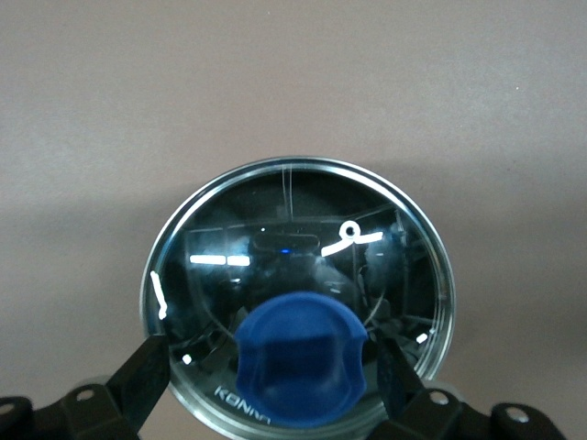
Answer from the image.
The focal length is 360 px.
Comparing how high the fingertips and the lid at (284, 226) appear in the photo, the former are lower.
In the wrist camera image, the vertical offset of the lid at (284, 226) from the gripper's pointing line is 0.057 meters up.
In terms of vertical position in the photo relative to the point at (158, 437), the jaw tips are further up.
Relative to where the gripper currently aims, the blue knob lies 0.012 meters right and 0.014 meters up.
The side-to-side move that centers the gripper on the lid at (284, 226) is 0.004 meters right.
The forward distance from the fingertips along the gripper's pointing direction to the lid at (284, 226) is 0.043 meters.
